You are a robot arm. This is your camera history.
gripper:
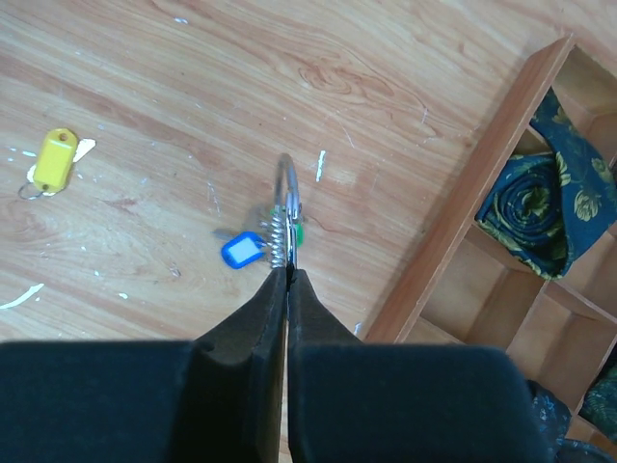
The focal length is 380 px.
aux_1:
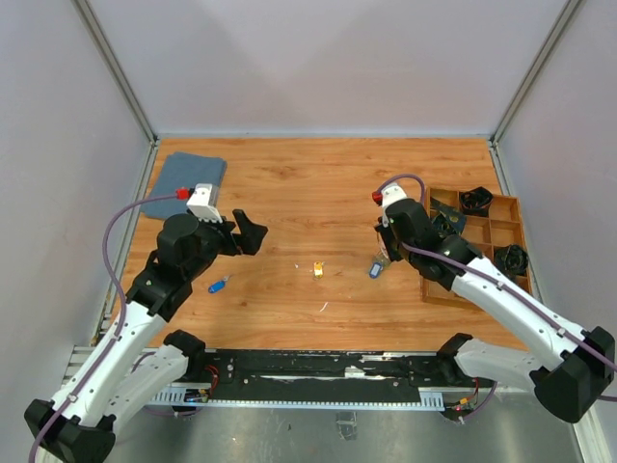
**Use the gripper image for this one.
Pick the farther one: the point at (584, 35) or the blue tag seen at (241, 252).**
The point at (584, 35).

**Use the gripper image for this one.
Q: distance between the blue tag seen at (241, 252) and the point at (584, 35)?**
Approximately 378 millimeters.

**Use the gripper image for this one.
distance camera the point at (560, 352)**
Approximately 345 millimeters.

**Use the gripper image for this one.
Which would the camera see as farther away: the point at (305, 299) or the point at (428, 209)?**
The point at (428, 209).

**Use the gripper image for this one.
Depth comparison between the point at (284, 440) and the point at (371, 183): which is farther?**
The point at (371, 183).

